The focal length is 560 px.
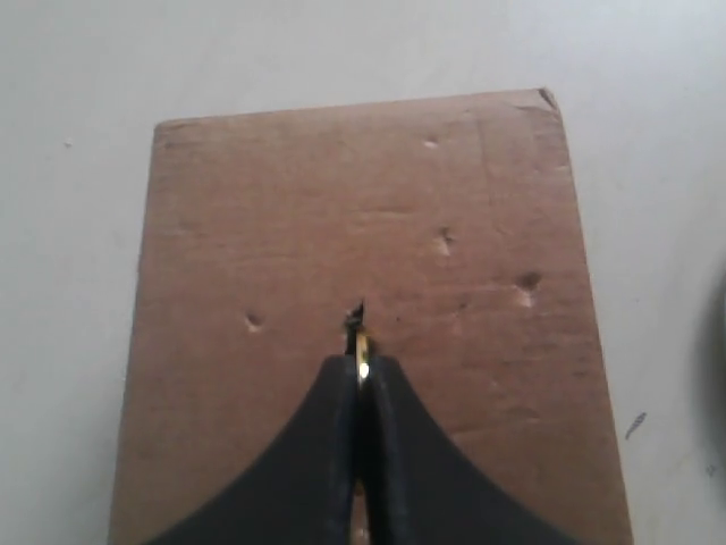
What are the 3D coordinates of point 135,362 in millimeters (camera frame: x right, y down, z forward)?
(-66, 34, 165)

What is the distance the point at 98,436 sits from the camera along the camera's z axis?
0.27 metres

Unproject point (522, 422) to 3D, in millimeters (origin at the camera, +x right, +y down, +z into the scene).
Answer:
(42, 46, 146)

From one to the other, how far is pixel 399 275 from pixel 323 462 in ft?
0.30

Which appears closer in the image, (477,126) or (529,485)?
(529,485)

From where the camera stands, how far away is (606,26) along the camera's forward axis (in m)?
0.30

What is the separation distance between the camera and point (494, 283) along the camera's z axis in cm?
15.9

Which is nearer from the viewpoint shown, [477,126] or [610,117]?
[477,126]

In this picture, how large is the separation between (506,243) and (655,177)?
0.504 feet

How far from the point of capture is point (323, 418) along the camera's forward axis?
0.291 feet

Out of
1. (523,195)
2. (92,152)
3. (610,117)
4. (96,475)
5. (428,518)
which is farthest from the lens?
(92,152)

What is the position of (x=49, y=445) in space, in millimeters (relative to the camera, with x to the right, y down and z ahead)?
(-148, 95, 269)

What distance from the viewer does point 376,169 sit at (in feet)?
0.58

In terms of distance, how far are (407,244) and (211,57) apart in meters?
0.23

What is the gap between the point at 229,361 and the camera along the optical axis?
0.532 ft

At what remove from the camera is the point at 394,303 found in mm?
161

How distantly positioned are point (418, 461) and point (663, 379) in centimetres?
20.9

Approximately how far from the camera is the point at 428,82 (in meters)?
0.31

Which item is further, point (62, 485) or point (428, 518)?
point (62, 485)

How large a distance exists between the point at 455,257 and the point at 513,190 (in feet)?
0.09

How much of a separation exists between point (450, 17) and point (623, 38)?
93 millimetres

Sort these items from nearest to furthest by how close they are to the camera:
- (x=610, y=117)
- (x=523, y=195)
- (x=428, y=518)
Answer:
(x=428, y=518)
(x=523, y=195)
(x=610, y=117)

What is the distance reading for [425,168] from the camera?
6.85 inches
